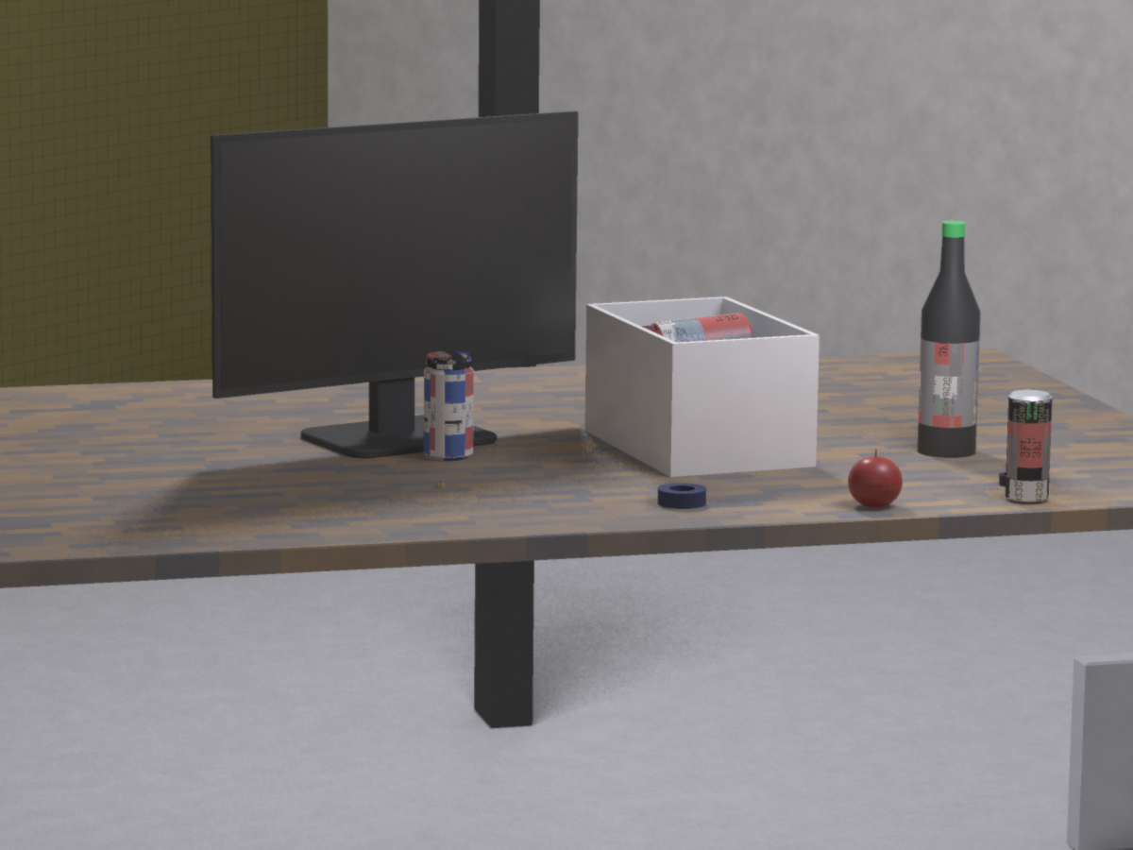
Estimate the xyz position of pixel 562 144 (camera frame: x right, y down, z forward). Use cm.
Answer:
(-0.6, -37.0, 515.1)

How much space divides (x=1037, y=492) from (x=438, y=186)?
89.0cm

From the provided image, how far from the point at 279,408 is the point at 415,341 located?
11.75 inches

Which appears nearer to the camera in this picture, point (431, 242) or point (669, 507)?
point (669, 507)

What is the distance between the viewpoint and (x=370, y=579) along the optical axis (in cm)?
783.8

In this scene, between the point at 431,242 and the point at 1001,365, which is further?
the point at 1001,365

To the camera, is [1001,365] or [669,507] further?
[1001,365]

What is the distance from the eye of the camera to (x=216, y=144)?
487.6cm

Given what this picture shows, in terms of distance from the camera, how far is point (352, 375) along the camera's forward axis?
5.04 m

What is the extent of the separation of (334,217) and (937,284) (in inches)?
30.62

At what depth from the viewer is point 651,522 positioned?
4647mm

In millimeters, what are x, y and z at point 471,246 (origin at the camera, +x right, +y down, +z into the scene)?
(-124, -233, 5103)

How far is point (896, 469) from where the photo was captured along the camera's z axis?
4725mm

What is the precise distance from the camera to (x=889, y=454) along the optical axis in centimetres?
504.4

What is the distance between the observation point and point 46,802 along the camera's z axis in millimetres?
6340

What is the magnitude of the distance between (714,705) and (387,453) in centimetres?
207.5

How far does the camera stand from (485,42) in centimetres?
661.5
